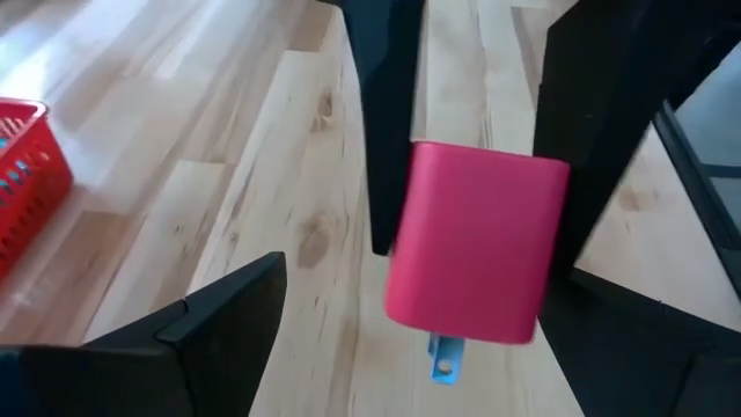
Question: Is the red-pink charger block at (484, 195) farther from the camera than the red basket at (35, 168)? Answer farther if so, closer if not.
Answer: closer

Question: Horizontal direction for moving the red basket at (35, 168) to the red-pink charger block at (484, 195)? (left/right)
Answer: right

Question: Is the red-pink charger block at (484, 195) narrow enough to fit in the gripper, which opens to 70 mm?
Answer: yes

